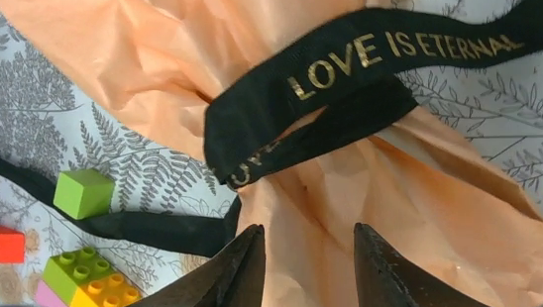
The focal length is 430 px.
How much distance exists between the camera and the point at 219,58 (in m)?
0.179

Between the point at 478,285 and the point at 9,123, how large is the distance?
366 millimetres

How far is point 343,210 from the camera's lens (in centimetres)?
17.4

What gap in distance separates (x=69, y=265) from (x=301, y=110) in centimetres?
22.5

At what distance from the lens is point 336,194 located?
0.174 metres

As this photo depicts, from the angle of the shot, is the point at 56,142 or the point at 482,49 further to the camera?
the point at 56,142

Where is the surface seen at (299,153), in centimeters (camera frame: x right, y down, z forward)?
(1.1, 0.0, 15.9)

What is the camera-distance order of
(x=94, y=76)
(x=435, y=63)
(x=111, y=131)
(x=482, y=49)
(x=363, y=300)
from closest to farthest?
(x=363, y=300)
(x=435, y=63)
(x=482, y=49)
(x=94, y=76)
(x=111, y=131)

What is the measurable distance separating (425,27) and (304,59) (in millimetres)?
48

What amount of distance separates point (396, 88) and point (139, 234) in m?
0.205

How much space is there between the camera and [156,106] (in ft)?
0.641

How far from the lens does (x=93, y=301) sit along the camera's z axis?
278mm

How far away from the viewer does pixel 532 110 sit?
7.07 inches

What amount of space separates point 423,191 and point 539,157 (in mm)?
66

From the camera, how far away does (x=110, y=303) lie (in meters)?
0.279

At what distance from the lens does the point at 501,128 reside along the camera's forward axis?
0.186 meters

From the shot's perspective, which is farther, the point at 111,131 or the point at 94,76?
the point at 111,131

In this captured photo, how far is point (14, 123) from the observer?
0.362 meters

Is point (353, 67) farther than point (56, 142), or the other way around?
point (56, 142)

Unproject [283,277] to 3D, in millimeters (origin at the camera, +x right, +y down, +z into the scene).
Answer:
(5, 48, 163)

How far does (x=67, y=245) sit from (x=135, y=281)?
72mm

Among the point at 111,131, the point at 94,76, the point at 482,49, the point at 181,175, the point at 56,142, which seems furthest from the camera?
the point at 56,142

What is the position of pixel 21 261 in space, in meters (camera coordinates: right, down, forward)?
(-0.205, 0.090, 0.365)
